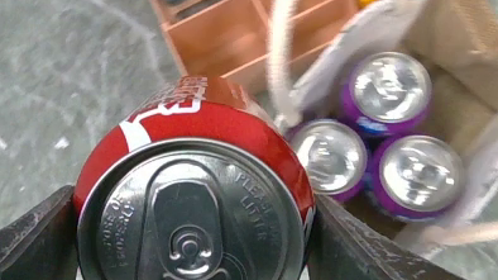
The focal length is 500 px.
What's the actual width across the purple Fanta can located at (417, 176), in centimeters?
6.6

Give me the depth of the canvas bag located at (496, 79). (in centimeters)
39.6

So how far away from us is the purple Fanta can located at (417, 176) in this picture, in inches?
13.7

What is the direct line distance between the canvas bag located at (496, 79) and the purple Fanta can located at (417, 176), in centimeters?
12.3

